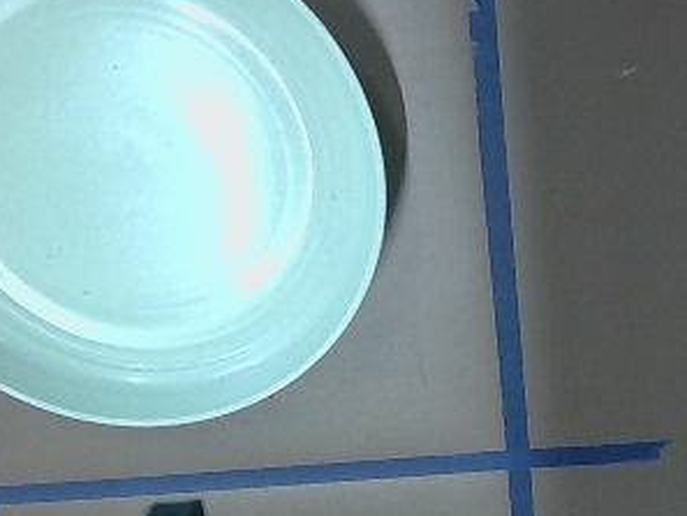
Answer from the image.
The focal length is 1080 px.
<question>Tell me how far into the scene the spot at x=21, y=438 sits, measured from the camera. Roughly is fine. Answer in a sentence.</question>
<answer>From the lens, the spot at x=21, y=438 is about 476 millimeters away.</answer>
<question>Give me the depth of the spot at x=510, y=107. Roughly is fine. Answer in a sentence.</question>
<answer>The spot at x=510, y=107 is at a depth of 391 millimeters.</answer>
<question>Depth estimate for the spot at x=438, y=52, please. Roughly is fine. Answer in a sentence.</question>
<answer>Judging by eye, the spot at x=438, y=52 is 386 millimeters from the camera.</answer>
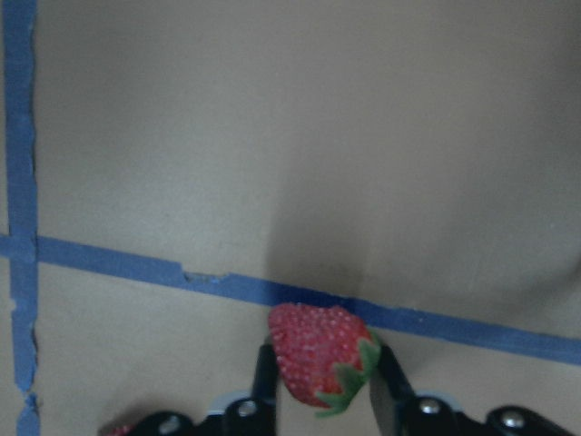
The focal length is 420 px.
<question>Tell me how far into the scene the spot at x=462, y=277 sits, measured from the camera. Roughly is fine. Answer in a sentence.</question>
<answer>From the lens, the spot at x=462, y=277 is about 138 millimeters away.</answer>
<question>Give me the depth of the spot at x=418, y=338. Roughly is fine. Answer in a sentence.</question>
<answer>The spot at x=418, y=338 is at a depth of 146 millimeters.</answer>
<question>Depth estimate for the spot at x=504, y=280, please. Roughly is fine. Answer in a sentence.</question>
<answer>Judging by eye, the spot at x=504, y=280 is 138 millimeters from the camera.</answer>
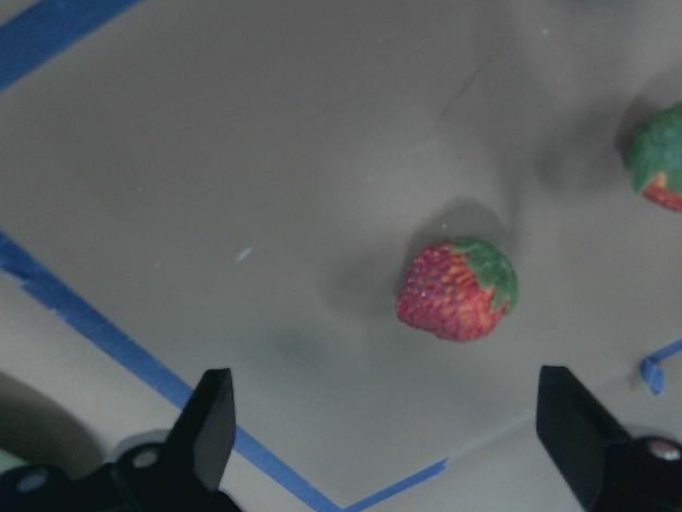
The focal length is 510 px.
<question>Tell me how far into the scene the spot at x=313, y=117 sits, measured from the camera. Roughly is fine. Answer in a sentence.</question>
<answer>From the lens, the spot at x=313, y=117 is about 130 millimeters away.</answer>
<question>Give me the depth of the spot at x=61, y=144. Roughly is fine. Answer in a sentence.</question>
<answer>The spot at x=61, y=144 is at a depth of 120 millimeters.</answer>
<question>Depth estimate for the spot at x=9, y=80, please. Roughly is fine. Answer in a sentence.</question>
<answer>Judging by eye, the spot at x=9, y=80 is 110 millimeters from the camera.</answer>
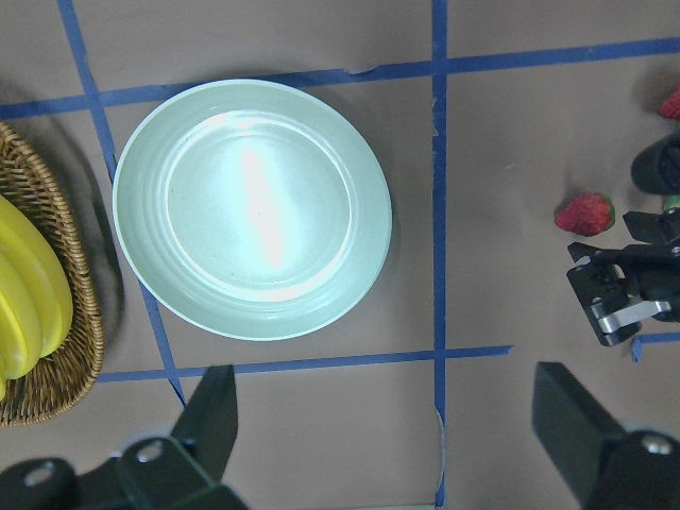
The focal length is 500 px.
<question>Tell me how far into the scene the spot at x=232, y=428 sits, measured from the camera. Roughly is fine. Answer in a sentence.</question>
<answer>From the lens, the spot at x=232, y=428 is about 138 millimeters away.</answer>
<question>Give me the depth of the spot at x=496, y=405. Roughly is fine. Answer in a sentence.</question>
<answer>The spot at x=496, y=405 is at a depth of 455 millimeters.</answer>
<question>Depth estimate for the spot at x=285, y=406, please. Roughly is fine. Answer in a sentence.</question>
<answer>Judging by eye, the spot at x=285, y=406 is 455 millimeters from the camera.</answer>
